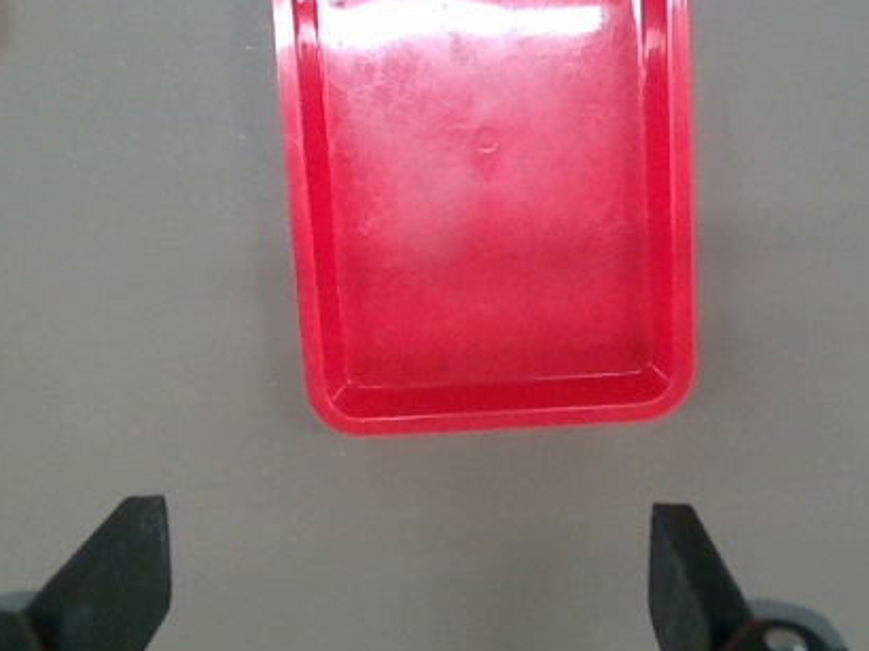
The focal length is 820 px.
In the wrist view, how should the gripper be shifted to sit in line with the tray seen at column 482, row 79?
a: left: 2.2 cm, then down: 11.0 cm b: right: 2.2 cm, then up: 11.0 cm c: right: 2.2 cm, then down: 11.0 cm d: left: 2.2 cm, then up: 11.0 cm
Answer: b
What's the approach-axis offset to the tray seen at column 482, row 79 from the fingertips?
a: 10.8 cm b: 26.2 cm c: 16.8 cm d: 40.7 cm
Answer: d
